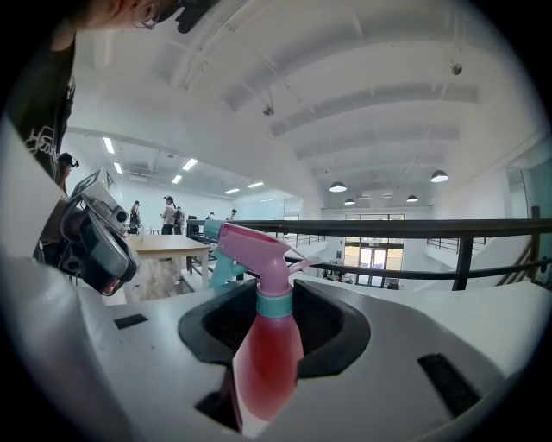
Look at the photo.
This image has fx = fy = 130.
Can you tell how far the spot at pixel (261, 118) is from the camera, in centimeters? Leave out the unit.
304.9
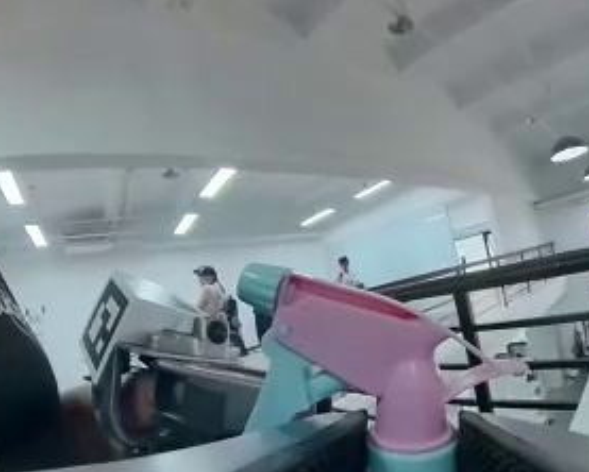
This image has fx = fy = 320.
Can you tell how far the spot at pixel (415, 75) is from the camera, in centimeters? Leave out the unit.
421.9
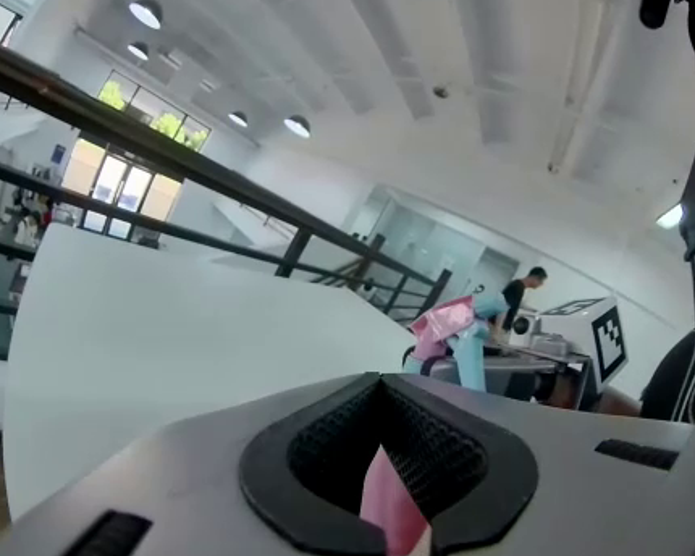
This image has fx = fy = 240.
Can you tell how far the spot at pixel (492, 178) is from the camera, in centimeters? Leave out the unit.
354.7
